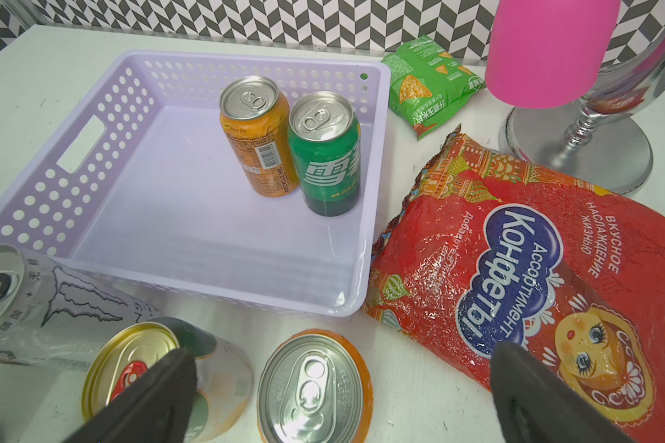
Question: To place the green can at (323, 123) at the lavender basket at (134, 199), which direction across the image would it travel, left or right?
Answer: left

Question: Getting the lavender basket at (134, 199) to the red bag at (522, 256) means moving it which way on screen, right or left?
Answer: right

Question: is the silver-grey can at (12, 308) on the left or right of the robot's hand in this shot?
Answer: left

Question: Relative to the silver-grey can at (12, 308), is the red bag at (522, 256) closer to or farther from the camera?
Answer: farther

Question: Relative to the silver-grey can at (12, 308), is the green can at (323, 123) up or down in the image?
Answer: up

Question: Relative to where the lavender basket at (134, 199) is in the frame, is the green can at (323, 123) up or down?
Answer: up

